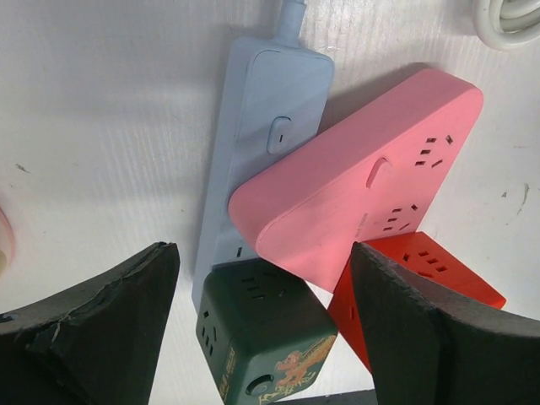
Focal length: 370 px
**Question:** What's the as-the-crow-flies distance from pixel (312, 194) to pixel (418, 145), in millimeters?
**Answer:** Approx. 58 mm

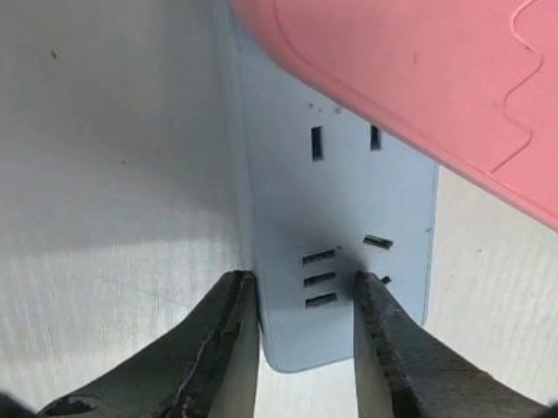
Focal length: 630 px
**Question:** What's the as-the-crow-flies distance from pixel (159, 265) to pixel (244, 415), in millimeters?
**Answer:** Approx. 63 mm

